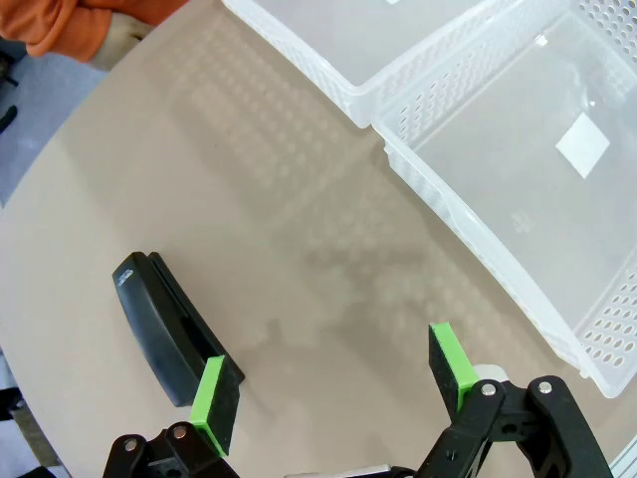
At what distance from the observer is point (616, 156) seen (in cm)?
22.1

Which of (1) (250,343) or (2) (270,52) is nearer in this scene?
(1) (250,343)

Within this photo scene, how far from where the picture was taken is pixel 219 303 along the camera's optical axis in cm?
25.6

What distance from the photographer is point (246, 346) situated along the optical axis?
250 mm

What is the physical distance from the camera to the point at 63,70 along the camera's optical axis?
1398mm

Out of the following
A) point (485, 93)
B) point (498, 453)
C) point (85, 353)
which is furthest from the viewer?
point (85, 353)

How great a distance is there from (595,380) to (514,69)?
237 millimetres

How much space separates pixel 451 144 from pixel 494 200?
0.050 meters

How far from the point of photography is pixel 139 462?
0.080m

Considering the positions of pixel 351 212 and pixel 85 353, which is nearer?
pixel 351 212

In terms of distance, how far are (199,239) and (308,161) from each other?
10.0 centimetres

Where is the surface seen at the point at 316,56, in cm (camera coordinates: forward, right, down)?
(18.8, -0.2, -10.8)

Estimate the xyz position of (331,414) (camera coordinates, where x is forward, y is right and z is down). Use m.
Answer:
(0.236, 0.009, 0.120)

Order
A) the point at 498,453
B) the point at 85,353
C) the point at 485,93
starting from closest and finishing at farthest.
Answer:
the point at 498,453 < the point at 485,93 < the point at 85,353

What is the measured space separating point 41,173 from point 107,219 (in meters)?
0.128

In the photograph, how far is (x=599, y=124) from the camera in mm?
225

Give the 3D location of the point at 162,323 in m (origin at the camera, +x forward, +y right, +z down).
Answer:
(0.213, -0.100, 0.050)

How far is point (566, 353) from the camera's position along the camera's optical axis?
0.171 metres

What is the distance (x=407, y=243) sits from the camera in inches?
9.53

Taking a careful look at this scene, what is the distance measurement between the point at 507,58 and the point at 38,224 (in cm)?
46.5

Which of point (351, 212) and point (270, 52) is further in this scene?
point (270, 52)

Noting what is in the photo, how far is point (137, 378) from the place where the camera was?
26.0cm

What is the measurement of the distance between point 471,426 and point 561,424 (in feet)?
0.086
